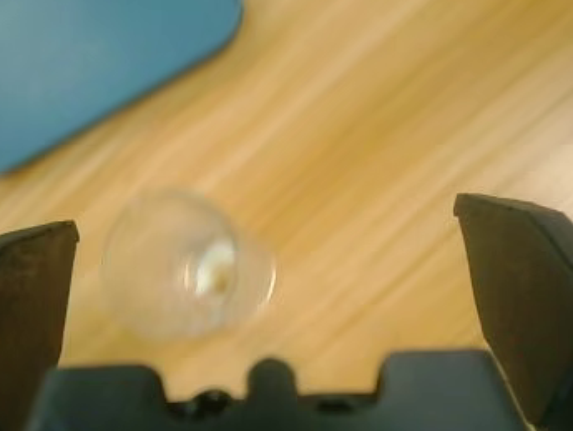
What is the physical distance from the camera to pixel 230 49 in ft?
1.117

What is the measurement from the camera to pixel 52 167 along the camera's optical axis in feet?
1.162

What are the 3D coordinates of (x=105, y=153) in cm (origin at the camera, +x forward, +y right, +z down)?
(34.7, -12.7, -4.3)

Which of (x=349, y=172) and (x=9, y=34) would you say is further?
(x=9, y=34)

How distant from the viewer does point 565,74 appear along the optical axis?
0.289m

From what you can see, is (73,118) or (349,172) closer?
(349,172)

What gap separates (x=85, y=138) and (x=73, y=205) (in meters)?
0.048

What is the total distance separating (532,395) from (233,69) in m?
0.292

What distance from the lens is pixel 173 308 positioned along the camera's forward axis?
314 mm

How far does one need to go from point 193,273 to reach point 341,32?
0.180 m

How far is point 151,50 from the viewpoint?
0.354 m

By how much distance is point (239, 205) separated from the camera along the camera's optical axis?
0.318m

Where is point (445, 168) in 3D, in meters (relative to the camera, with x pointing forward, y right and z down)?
(0.293, 0.092, -0.027)

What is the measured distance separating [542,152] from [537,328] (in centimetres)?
22.4

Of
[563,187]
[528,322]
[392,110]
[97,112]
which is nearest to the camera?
[528,322]

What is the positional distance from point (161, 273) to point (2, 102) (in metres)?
0.192

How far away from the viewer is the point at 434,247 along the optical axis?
28.6cm

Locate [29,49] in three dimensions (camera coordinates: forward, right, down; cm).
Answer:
(38.0, -19.6, -12.6)

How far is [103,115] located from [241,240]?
139mm

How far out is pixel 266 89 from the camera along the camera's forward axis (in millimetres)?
329

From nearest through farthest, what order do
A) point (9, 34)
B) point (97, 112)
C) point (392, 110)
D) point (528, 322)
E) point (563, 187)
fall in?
point (528, 322), point (563, 187), point (392, 110), point (97, 112), point (9, 34)

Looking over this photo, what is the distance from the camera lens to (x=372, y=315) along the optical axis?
286 mm

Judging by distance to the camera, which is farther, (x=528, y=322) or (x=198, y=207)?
(x=198, y=207)
